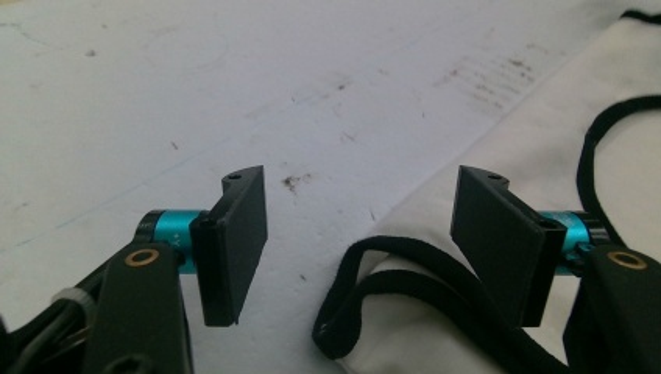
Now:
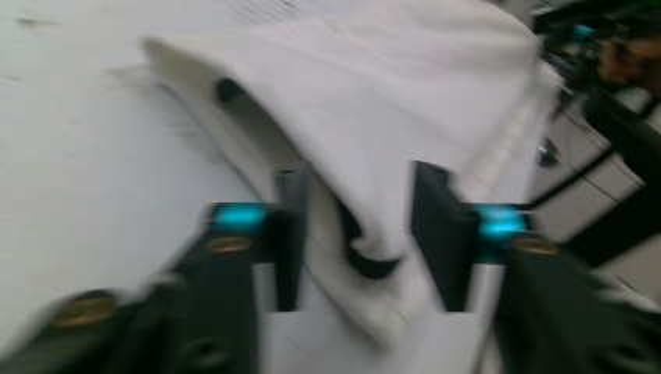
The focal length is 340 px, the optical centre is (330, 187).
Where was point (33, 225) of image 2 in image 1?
out of view
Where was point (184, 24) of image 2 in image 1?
[426, 133]
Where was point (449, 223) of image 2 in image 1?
on the gripper
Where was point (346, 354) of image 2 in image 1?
out of view
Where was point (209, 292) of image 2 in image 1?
on the gripper
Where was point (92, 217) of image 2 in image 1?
out of view
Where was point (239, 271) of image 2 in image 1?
on the gripper
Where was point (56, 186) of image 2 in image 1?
out of view
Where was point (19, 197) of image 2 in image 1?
out of view
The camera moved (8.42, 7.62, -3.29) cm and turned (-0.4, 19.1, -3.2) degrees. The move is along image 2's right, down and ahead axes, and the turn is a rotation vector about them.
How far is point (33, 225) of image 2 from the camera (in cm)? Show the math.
In image 1: out of view, so can't triangulate
Depth by eye ≈ 11.1 cm
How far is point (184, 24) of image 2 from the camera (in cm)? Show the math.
In image 1: (426, 133)
Lens distortion: small
With the camera's turn undone = (426, 133) rotated by (0.4, -19.1, 3.2) degrees = (313, 135)
Parallax in x = 313 - 184 = 129 px
Pixels from centre = 313 - 330 = -17 px
Depth = (focal length * move right - pixels from centre * move ahead) / parallax = (340 * 8.42 - (-17) * (-3.29)) / 129 = (2862.8 - 55.93) / 129 = 2806.87 / 129 = 21.8 cm
